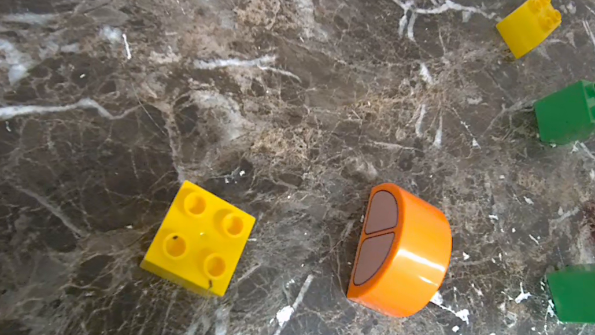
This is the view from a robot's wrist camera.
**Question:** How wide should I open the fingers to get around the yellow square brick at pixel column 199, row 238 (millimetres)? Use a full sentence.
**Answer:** From the image, the width of the yellow square brick at pixel column 199, row 238 is estimated at 31 millimetres.

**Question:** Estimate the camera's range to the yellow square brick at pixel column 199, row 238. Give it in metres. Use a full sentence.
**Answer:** From the lens, the yellow square brick at pixel column 199, row 238 is about 0.145 metres away.

